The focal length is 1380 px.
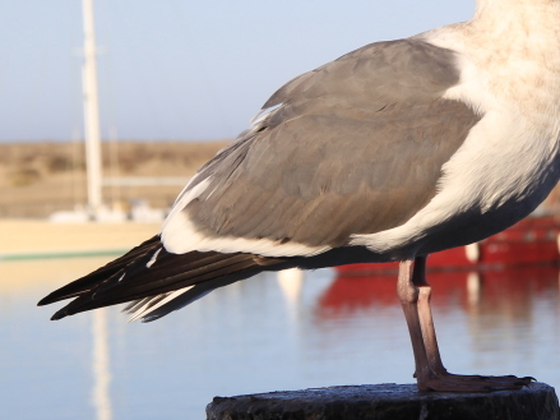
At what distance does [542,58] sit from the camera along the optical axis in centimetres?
502

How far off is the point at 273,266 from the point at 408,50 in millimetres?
968

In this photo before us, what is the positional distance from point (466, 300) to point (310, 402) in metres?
30.0

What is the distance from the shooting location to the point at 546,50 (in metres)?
5.03

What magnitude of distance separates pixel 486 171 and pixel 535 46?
1.73 ft

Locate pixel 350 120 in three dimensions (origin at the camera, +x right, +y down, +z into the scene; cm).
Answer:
(27, -34, 525)

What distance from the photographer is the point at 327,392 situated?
4.83 m

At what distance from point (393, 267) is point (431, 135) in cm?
4051

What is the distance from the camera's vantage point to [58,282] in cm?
4178

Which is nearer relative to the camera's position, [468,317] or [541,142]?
[541,142]

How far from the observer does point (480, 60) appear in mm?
5130

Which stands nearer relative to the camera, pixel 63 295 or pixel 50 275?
pixel 63 295

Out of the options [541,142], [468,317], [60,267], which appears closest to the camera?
[541,142]

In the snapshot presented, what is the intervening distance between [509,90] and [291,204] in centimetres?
94

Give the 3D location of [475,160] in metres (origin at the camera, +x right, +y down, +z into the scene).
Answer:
(0.70, -0.18, 4.92)

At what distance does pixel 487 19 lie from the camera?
206 inches

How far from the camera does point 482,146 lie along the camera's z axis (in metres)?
4.92

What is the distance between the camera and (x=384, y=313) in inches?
1252

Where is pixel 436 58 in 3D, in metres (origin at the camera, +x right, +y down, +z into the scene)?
(0.59, -0.57, 5.15)

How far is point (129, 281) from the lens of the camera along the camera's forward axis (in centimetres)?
505

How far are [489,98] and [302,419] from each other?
1.40 meters

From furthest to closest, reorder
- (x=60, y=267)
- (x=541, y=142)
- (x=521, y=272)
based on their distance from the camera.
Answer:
(x=60, y=267) → (x=521, y=272) → (x=541, y=142)

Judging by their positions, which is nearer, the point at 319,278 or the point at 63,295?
the point at 63,295
